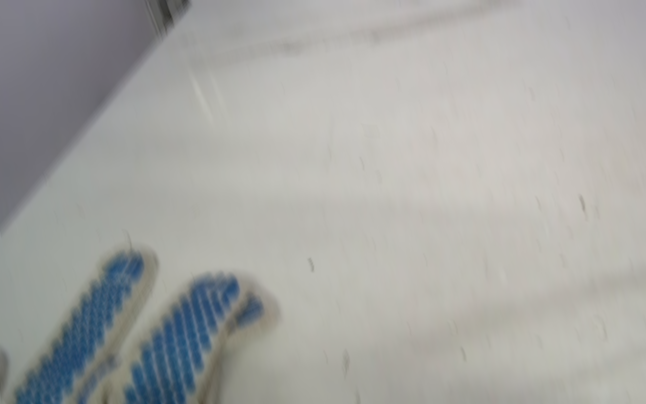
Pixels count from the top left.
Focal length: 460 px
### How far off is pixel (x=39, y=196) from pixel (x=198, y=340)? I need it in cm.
About 17.1 centimeters

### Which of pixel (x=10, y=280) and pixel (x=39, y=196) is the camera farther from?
Pixel (x=39, y=196)

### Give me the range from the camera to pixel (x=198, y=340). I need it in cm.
About 16.4 centimeters

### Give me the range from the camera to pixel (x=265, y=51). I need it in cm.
About 35.1 centimeters

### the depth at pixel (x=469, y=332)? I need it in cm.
About 17.6 centimeters

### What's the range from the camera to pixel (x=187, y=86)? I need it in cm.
About 33.3 centimeters

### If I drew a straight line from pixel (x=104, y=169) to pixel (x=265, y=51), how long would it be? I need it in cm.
About 14.1 centimeters

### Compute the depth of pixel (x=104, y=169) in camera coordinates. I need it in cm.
About 28.3 centimeters

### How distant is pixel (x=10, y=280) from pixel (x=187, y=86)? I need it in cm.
About 16.2 centimeters

